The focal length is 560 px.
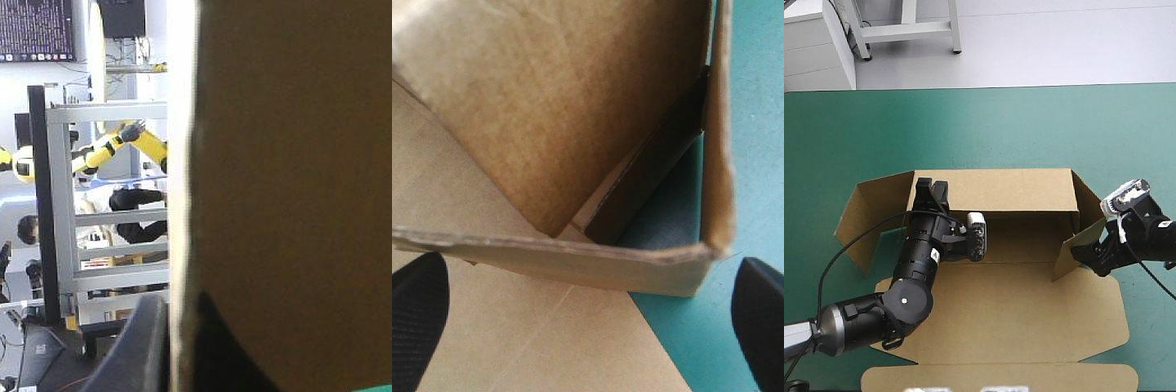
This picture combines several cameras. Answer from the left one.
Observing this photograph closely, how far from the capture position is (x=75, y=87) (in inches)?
186.43

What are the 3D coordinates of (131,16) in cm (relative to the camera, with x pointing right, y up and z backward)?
(-50.5, 140.2, -430.9)

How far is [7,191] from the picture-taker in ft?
16.074

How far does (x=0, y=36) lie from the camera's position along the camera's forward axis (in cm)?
452.7

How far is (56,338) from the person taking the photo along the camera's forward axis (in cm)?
148.8

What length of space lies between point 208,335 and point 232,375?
1.3 cm

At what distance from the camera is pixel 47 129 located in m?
1.305

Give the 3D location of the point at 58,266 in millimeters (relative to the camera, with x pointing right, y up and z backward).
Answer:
(-351, -179, -1405)

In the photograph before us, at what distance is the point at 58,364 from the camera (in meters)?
1.478

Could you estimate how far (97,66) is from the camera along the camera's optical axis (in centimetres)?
379.7

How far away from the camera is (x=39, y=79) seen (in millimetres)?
4698

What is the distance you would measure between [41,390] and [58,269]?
1.044 feet

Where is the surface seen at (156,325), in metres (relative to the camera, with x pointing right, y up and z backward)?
(-0.007, -0.023, -0.100)

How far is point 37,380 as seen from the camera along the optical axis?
4.743 ft
